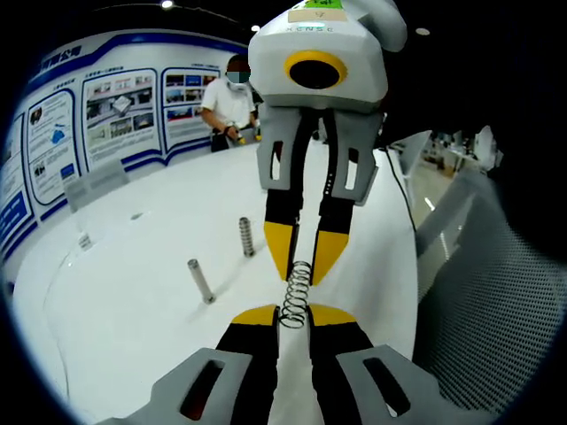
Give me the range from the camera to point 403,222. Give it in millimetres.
Close to 334 mm.
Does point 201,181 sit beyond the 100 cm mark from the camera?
No
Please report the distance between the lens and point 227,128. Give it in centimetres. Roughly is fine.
Approximately 131 cm.
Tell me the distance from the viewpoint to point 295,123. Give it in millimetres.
I'd estimate 112 mm.
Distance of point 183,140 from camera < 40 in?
No
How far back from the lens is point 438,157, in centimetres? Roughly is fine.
About 357 cm from the camera.
